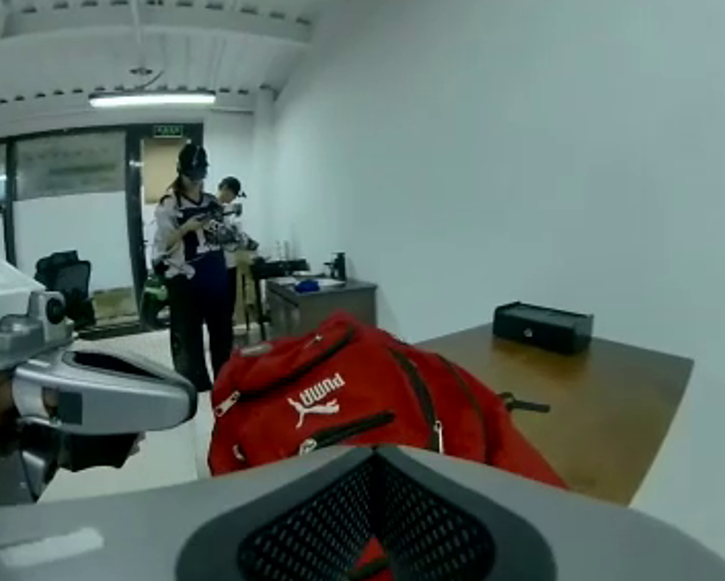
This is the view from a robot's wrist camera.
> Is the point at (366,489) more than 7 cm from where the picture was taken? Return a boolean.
true
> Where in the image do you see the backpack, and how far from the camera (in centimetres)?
(337,389), 39 cm
